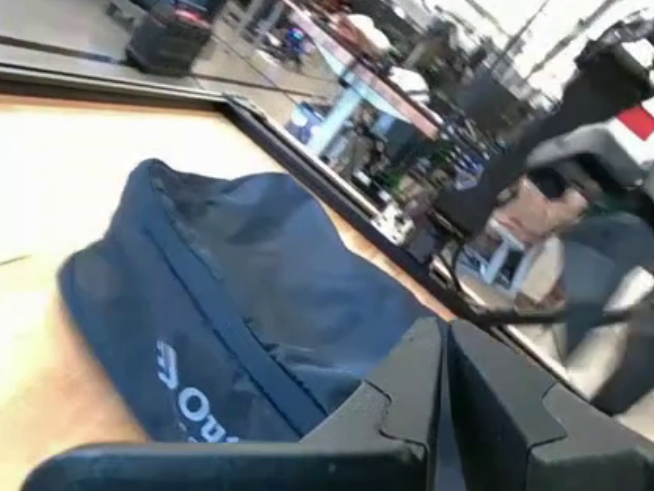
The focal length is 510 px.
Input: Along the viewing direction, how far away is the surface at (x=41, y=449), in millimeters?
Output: 246 mm
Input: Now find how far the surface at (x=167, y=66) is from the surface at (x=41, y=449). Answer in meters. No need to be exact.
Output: 3.68 m
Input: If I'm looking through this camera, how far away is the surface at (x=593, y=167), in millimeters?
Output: 246 mm
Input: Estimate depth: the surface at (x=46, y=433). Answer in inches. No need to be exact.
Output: 10 in
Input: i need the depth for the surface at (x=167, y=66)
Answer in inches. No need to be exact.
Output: 140 in
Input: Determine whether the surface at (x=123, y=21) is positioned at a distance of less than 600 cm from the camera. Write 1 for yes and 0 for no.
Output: 1
